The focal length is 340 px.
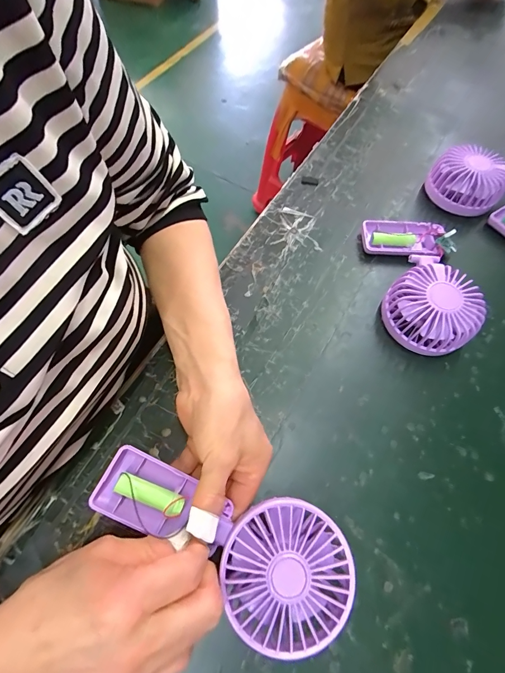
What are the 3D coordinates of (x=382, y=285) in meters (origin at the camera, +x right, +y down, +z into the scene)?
(0.144, -0.056, 0.372)

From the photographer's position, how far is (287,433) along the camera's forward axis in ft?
0.985

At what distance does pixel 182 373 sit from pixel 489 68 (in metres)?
0.846

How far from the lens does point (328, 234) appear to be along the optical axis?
0.400 m

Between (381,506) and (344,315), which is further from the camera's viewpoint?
(344,315)

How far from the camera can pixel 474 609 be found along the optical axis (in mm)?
248

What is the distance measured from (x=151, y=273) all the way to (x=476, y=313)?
0.983ft

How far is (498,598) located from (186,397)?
0.277 m

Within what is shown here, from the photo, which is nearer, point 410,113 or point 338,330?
point 338,330

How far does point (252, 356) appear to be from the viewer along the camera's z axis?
0.330 meters

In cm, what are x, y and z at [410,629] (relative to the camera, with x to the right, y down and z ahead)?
(11.4, 21.1, 24.4)

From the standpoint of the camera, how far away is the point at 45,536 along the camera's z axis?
259mm

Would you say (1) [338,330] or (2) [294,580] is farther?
(1) [338,330]

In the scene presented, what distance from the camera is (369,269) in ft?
1.263

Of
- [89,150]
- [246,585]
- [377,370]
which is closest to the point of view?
[89,150]

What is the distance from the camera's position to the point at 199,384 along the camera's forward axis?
242 millimetres

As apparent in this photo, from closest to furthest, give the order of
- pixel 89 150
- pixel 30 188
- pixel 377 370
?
pixel 30 188 < pixel 89 150 < pixel 377 370

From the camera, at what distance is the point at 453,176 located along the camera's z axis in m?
0.406

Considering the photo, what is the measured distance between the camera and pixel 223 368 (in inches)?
9.48

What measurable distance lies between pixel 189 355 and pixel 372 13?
912mm

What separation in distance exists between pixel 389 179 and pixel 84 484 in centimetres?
48.8

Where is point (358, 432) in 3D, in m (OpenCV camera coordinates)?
(0.094, 0.086, 0.300)

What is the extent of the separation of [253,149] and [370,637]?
174.5 centimetres
